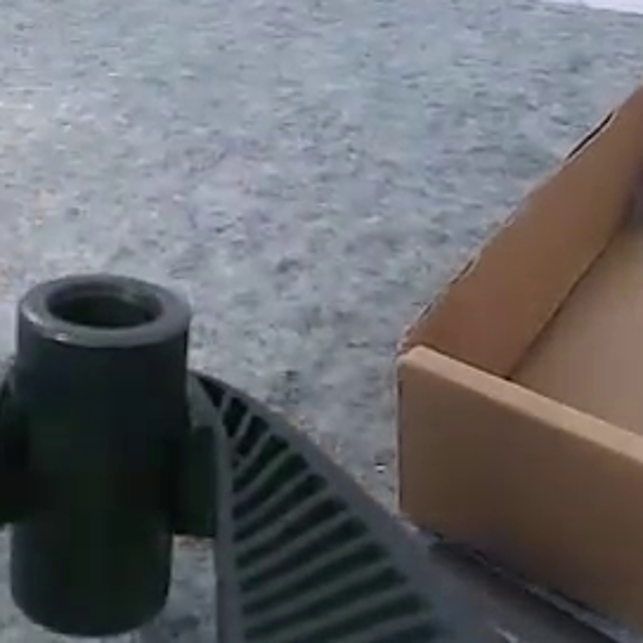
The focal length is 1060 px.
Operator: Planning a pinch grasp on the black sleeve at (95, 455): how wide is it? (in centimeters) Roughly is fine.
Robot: Approximately 2 cm
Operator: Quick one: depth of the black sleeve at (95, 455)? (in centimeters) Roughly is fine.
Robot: Approximately 11 cm
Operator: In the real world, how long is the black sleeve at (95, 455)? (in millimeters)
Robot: Approximately 39 mm
